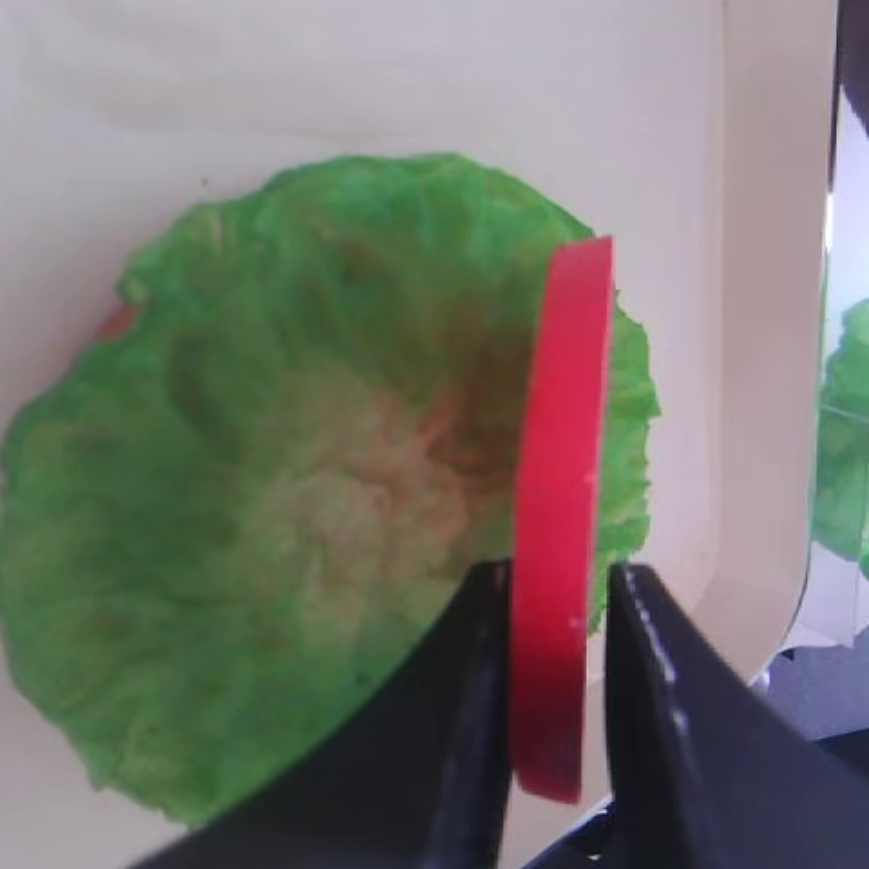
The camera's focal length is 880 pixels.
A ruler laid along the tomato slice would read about 6 cm.
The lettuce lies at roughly 14 cm from the camera.
